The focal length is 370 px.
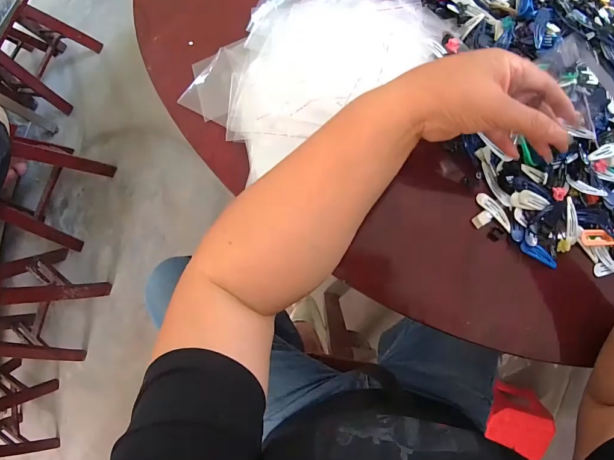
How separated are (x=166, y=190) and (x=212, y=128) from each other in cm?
103.2

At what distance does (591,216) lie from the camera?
0.288 metres

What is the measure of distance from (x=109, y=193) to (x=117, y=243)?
0.205 meters

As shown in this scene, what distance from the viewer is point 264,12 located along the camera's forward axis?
1.108 ft

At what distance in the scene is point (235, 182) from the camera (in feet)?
1.128

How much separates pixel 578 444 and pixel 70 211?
1682mm

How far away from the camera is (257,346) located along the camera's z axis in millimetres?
271

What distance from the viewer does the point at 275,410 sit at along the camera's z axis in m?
0.506

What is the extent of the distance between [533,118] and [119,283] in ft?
4.527

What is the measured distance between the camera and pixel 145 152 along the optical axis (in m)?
1.317

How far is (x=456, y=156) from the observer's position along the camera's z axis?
321mm

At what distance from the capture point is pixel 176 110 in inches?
14.00

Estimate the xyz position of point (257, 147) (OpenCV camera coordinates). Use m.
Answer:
(-0.046, -0.076, 0.334)

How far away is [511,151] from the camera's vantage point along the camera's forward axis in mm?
265

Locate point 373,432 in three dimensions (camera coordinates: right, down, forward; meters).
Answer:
(0.047, 0.151, 0.243)

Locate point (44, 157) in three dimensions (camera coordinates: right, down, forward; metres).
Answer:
(-0.927, -0.260, 1.047)
